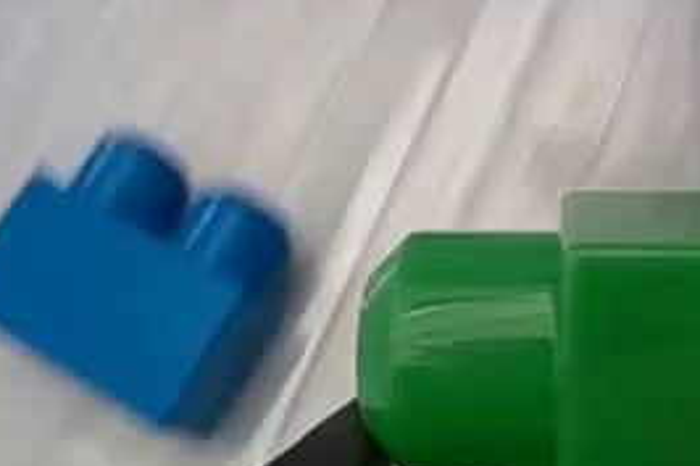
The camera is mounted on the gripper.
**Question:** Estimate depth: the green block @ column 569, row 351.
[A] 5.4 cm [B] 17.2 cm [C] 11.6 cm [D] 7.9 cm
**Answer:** D

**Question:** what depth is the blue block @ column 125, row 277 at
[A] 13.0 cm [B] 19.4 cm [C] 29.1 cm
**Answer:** B

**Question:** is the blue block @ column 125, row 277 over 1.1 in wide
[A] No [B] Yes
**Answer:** B

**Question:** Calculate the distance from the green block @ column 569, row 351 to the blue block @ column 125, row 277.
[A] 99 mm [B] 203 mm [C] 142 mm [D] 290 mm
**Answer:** C

